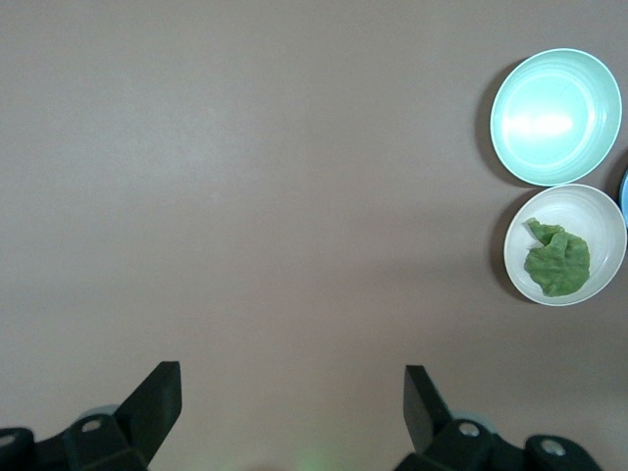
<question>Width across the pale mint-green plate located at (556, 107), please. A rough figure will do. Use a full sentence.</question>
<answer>The physical width of the pale mint-green plate located at (556, 107) comes out to 20 centimeters.</answer>
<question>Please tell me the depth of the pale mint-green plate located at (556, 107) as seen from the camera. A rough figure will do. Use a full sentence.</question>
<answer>The image puts the pale mint-green plate located at (556, 107) at a depth of 58 centimeters.</answer>
